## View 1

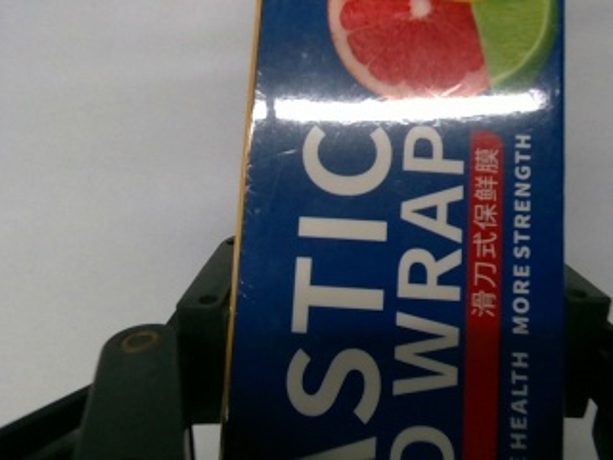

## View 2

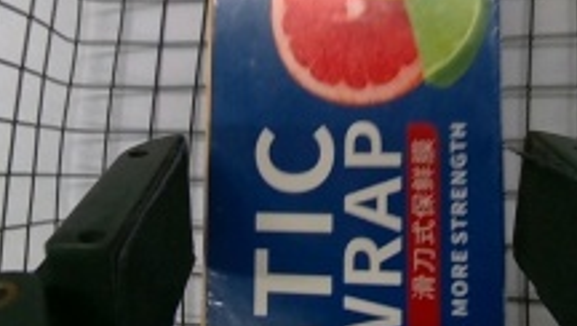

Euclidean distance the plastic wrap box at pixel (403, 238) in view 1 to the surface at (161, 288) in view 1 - 86 millimetres
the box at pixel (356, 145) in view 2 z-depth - 96 millimetres
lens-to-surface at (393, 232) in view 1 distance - 66 millimetres
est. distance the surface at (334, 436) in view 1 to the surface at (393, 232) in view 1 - 33 millimetres
